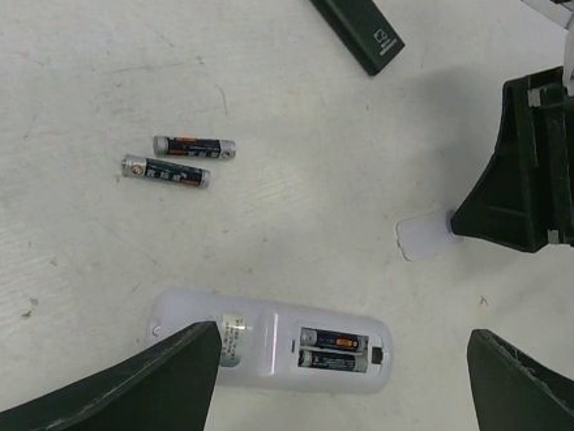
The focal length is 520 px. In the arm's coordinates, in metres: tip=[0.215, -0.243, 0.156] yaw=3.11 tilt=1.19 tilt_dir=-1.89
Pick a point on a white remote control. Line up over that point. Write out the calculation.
White remote control: pixel (270, 348)
Spot straight below the gripper: (191, 358)
Offset right in the image: about 0.034 m
Offset up in the image: about 0.006 m
Image right, in the arm's axes = (cos(yaw), sin(yaw)) = (cos(3.11), sin(3.11)) = (-1.000, 0.032)
Image up, in the arm's axes = (-sin(yaw), cos(yaw)) = (-0.032, -1.000)
Move = offset right * image right + offset up * image up = 0.034 * (-1.000, 0.032) + 0.006 * (-0.032, -1.000) = (-0.034, -0.005) m
Goal = tip + move = (0.215, -0.243) + (-0.034, -0.005) = (0.181, -0.248) m
Distance to move = sqrt((-0.034)^2 + (-0.005)^2) = 0.034 m
Already lined up (within 0.02 m)? 0.034 >= 0.02, so no
